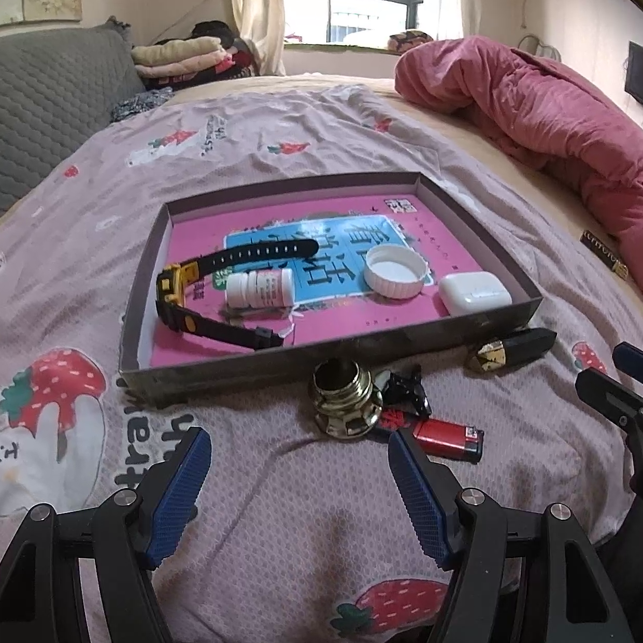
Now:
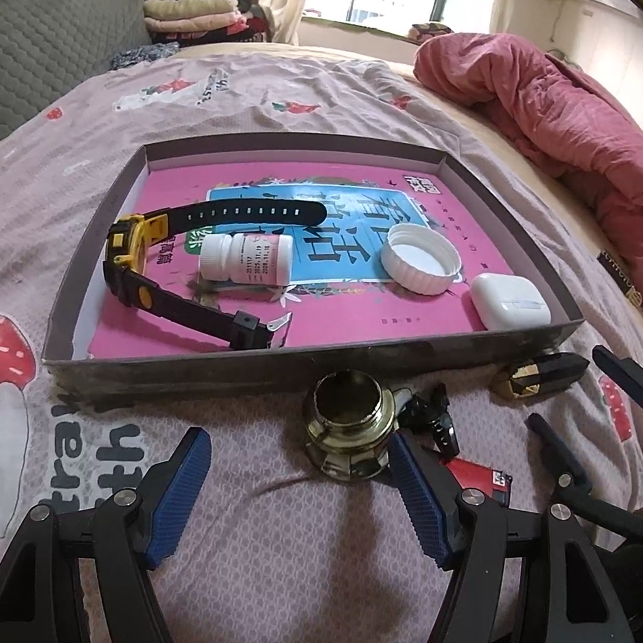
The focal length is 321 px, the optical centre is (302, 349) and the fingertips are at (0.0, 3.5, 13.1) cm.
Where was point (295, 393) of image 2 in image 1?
[305, 381]
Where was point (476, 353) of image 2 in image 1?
[446, 337]
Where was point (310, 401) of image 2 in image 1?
[312, 381]
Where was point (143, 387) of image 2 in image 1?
[194, 385]
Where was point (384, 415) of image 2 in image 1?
[363, 383]
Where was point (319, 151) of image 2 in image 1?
[311, 190]
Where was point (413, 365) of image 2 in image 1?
[392, 351]
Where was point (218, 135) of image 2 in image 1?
[226, 188]
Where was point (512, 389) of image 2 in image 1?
[479, 363]
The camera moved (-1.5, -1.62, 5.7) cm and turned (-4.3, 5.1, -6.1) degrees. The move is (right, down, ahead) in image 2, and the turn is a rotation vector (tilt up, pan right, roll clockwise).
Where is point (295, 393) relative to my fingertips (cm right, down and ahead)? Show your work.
Same point in image 1: (305, 381)
Lens distortion: small
Corrected for the turn = (305, 381) rotated by (4.3, -5.1, 6.1) degrees = (274, 356)
Parallax in y = 356 - 393 = -37 px
Pixels from centre = 356 - 349 = 7 px
Depth = (focal length * move down - pixels from centre * move ahead) / parallax = (321 * (-1.62) - 7 * 5.7) / (-37) = (-520.02 - 39.9) / (-37) = -559.92 / (-37) = 15.1 cm
Right of the camera = (x - centre x) * depth / focal length = (295 - 302) * 15.1 / 321 = -0.3 cm
Down from the camera = (y - centre y) * depth / focal length = (393 - 349) * 15.1 / 321 = 2.1 cm
Offset = (right, down, depth) - fingertips = (-0.3, 2.1, 15.1) - (0.0, 3.5, 13.1) = (-0.3, -1.4, 2.0) cm
Between the fingers? no
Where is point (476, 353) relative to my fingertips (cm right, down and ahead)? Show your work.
Same point in image 1: (446, 337)
Lens distortion: too large to triangulate
Depth by eye ~ 15.0 cm
Right of the camera ~ 9.1 cm
Down from the camera ~ 0.2 cm
Offset = (right, down, depth) - fingertips = (9.1, 0.2, 15.0) - (0.0, 3.5, 13.1) = (9.1, -3.3, 1.9) cm
Between the fingers? no
